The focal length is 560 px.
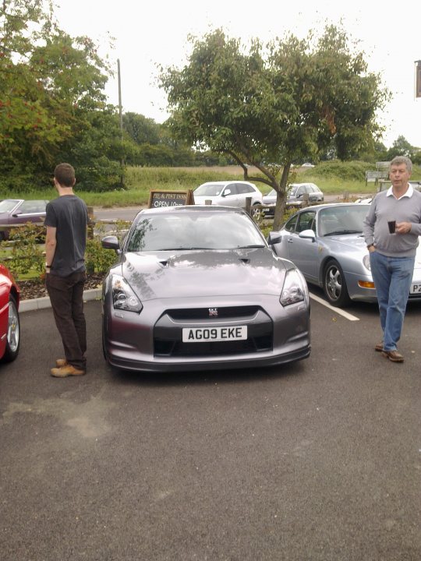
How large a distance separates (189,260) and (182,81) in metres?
7.47

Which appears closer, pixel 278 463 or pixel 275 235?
pixel 278 463

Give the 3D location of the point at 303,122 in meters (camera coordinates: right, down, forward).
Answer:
(1.95, -3.31, 11.75)

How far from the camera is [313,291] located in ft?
28.0

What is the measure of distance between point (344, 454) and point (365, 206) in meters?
5.72

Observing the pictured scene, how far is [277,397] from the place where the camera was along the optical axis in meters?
4.29

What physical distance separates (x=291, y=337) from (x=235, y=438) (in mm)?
1344

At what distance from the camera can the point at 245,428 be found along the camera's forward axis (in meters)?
3.73

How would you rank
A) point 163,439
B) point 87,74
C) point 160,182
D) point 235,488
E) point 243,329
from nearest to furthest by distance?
point 235,488 → point 163,439 → point 243,329 → point 87,74 → point 160,182

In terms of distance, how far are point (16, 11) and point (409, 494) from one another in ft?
36.5

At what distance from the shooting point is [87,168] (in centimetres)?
3828

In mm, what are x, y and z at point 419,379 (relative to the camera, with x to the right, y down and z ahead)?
(1724, 818, 4621)

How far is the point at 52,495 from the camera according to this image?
2.93 m

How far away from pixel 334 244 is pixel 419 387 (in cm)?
342

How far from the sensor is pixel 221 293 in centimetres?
468

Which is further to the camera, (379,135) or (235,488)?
(379,135)

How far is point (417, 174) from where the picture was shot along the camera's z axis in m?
65.6

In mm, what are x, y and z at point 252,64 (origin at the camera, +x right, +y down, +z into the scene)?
(836, -4337, 11250)

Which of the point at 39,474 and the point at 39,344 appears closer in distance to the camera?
the point at 39,474

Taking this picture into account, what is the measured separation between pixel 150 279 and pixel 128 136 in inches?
1462

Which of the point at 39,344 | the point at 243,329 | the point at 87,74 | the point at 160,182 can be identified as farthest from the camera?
the point at 160,182

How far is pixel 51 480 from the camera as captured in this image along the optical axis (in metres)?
3.10

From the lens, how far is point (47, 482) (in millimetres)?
3076
